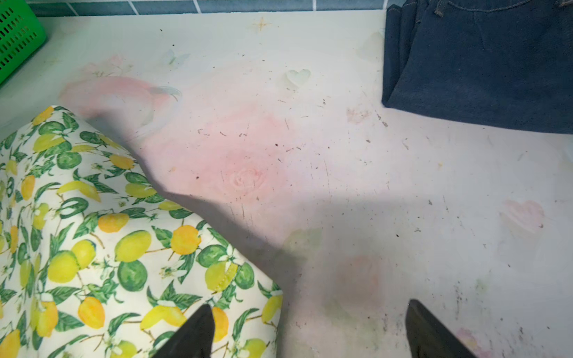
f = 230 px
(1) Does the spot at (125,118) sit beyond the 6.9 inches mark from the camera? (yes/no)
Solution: Yes.
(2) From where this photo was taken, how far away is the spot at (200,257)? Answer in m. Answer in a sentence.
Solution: In camera coordinates, the spot at (200,257) has a depth of 0.20 meters.
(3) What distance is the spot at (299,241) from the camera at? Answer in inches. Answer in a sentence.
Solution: From the lens, the spot at (299,241) is about 9 inches away.
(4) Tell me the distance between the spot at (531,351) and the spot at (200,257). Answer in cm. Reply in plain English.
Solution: Straight-line distance, the spot at (531,351) to the spot at (200,257): 27 centimeters.
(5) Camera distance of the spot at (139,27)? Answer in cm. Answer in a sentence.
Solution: From the lens, the spot at (139,27) is about 42 centimeters away.
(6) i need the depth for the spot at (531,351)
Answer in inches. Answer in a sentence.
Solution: The z-distance from the camera to the spot at (531,351) is 7 inches.
